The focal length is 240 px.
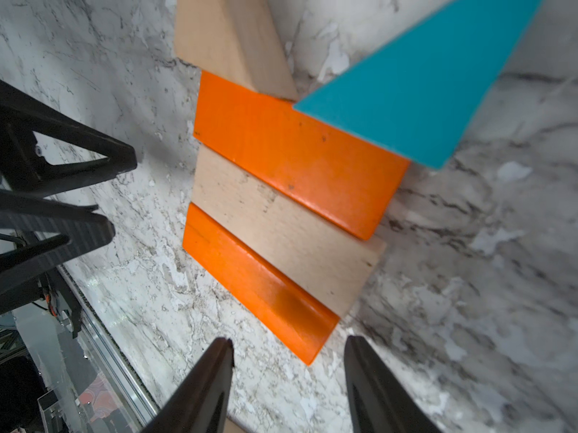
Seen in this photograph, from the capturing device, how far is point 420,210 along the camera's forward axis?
82mm

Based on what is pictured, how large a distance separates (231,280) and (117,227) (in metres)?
0.151

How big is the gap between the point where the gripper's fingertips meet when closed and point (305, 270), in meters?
0.032

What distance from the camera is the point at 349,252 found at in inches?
3.24

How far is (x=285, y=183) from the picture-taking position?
0.291 feet

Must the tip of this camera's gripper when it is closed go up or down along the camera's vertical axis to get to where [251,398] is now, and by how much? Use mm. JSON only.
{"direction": "down", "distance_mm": 60}

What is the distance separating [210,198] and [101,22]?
141mm

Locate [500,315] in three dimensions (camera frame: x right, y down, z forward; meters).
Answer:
(0.066, 0.029, 0.078)

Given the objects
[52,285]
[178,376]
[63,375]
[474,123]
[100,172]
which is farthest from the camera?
[63,375]

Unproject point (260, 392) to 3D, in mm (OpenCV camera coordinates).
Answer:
(-18, 102, 151)

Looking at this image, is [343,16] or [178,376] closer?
[343,16]

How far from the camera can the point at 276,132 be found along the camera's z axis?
0.086 metres

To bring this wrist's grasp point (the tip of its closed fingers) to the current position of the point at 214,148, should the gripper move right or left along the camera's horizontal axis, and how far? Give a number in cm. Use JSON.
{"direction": "left", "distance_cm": 3.0}

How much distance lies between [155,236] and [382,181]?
16.3 cm

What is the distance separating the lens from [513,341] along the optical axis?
7.7 centimetres

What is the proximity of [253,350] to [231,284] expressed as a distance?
54 millimetres

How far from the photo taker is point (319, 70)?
0.088m

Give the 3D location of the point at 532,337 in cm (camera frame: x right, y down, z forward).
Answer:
(7.3, 3.4, 7.5)

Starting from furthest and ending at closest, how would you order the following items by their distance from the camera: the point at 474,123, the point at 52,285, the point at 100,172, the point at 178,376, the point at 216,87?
the point at 52,285, the point at 178,376, the point at 100,172, the point at 216,87, the point at 474,123

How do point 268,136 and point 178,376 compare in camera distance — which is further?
point 178,376

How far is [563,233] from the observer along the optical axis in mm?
66

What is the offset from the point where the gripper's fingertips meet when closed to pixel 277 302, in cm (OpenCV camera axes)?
(-0.3, -1.6, 0.7)

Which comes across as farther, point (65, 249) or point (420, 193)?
point (65, 249)

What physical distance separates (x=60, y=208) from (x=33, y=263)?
0.028 metres

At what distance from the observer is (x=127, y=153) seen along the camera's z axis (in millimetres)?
141

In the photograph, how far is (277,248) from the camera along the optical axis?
97 mm

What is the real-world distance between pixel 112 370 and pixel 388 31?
404 millimetres
